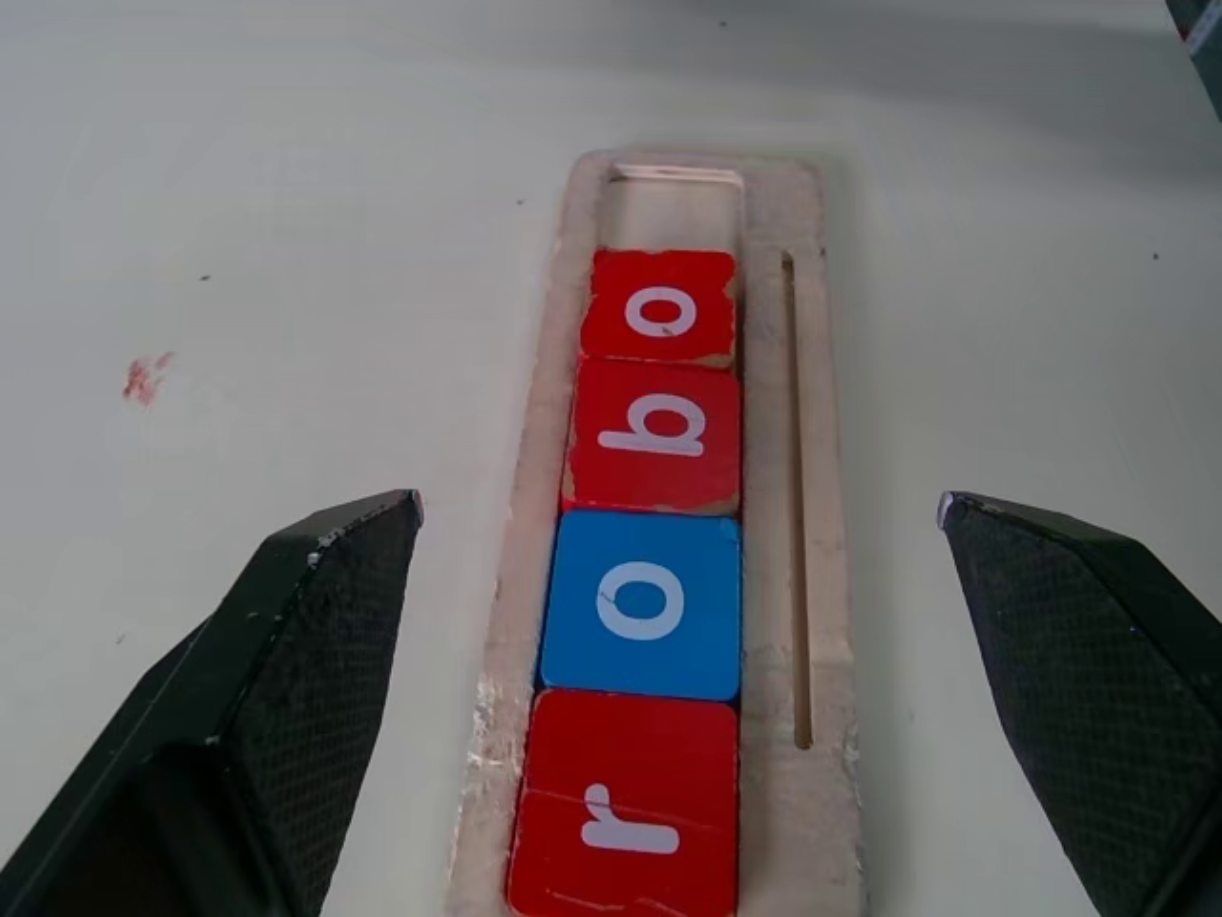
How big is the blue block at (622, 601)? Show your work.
Actual size ~ 3.0 cm
Opposite edges: (550, 596), (740, 611)
Size in pixels = sqrt((740 - 550)**2 + (611 - 596)**2) = 191 px
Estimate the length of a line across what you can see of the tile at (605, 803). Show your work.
Actual size ~ 3.0 cm
Opposite edges: (520, 803), (736, 803)
Size in pixels = 736 - 520 = 216 px
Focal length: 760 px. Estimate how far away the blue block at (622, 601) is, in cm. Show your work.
Depth = focal length * actual size / size in pixels = 760 * 3.0 / 191 = 11.9 cm
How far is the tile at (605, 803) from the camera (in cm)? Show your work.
Depth = focal length * actual size / size in pixels = 760 * 3.0 / 216 = 10.6 cm
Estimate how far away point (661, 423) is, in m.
0.135
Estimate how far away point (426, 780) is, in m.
0.117
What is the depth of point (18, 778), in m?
0.117
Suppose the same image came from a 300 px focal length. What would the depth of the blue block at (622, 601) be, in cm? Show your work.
Depth = focal length * actual size / size in pixels = 300 * 3.0 / 191 = 4.7 cm
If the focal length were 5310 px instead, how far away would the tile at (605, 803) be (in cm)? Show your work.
Depth = focal length * actual size / size in pixels = 5310 * 3.0 / 216 = 73.8 cm
